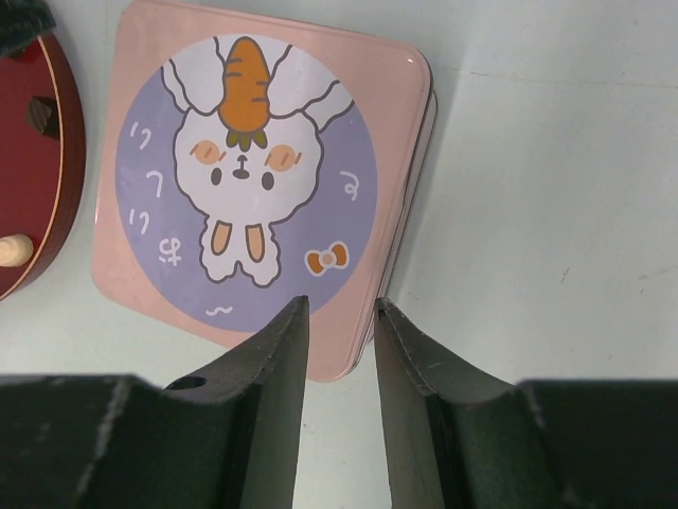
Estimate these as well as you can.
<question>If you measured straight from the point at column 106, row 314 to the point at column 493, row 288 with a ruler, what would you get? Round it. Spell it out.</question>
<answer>Twelve inches.</answer>
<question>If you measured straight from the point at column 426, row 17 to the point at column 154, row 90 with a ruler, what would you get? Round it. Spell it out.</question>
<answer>Six inches.</answer>
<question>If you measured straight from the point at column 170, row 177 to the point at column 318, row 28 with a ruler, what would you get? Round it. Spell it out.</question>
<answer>Five inches.</answer>
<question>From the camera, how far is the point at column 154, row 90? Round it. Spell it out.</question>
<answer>Nine inches.</answer>
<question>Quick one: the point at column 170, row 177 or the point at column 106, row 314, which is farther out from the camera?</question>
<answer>The point at column 106, row 314.</answer>
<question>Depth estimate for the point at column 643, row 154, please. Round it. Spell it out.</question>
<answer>Nine inches.</answer>
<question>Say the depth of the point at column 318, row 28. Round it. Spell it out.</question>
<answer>Eight inches.</answer>
